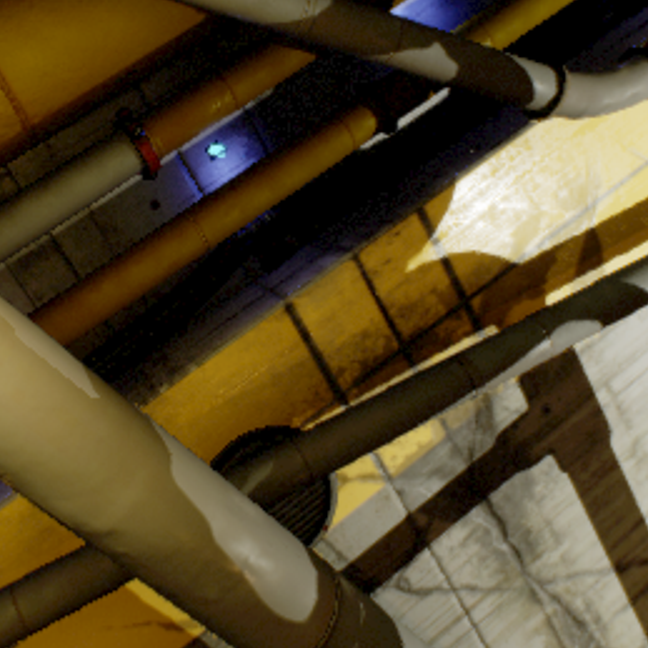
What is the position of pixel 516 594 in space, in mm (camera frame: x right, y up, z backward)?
(1170, -1675, -5629)

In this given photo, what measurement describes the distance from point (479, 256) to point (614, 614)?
9.31ft

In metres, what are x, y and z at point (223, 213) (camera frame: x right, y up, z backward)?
(-0.53, 0.59, -4.09)

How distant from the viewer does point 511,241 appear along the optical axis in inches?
194

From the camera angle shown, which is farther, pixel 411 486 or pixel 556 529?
pixel 556 529

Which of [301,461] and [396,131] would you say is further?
[396,131]

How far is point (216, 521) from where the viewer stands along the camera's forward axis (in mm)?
3093

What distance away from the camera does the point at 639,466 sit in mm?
5865

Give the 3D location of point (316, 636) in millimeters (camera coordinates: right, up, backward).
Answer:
(-62, -1215, -3392)

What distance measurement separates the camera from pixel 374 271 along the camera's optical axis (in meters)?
4.54

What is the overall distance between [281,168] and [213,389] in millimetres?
1219

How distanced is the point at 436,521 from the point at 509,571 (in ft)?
2.33

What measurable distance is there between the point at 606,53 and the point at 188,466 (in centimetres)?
379

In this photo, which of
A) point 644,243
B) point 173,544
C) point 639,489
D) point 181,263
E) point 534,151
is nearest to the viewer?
point 173,544

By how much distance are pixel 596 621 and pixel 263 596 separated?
11.7ft

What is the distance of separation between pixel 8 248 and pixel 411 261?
222 cm

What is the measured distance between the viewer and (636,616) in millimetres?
6201

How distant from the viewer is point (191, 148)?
14.2 ft

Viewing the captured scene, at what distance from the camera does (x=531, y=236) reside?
16.4ft

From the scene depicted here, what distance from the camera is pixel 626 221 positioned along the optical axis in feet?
17.4

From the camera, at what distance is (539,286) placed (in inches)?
201

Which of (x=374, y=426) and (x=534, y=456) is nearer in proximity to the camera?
(x=374, y=426)

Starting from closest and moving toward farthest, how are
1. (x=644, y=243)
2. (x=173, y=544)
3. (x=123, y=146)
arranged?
1. (x=173, y=544)
2. (x=123, y=146)
3. (x=644, y=243)
